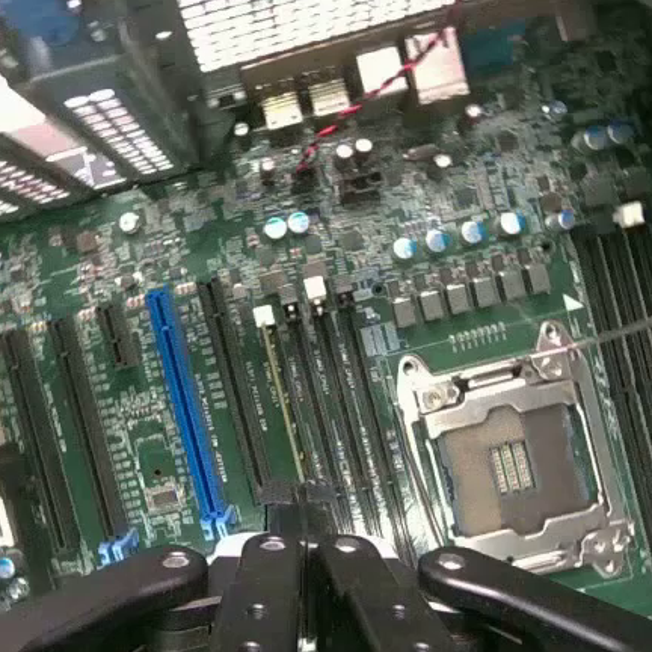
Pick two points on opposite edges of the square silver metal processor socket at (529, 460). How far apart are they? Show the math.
Physical size: about 7.2 cm
Edges: (428, 487), (607, 440)
Size in the image = sqrt((607 - 428)^2 + (487 - 440)^2) = 185 px
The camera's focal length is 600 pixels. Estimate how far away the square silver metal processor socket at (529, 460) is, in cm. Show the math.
Distance from the camera = focal length * physical size / size in the image = 600 * 7.2 / 185 = 23.4 cm
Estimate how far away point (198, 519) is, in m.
0.240
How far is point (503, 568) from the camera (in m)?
0.099
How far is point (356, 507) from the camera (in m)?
0.234
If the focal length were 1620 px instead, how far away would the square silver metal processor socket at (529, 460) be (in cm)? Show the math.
Distance from the camera = focal length * physical size / size in the image = 1620 * 7.2 / 185 = 63.0 cm
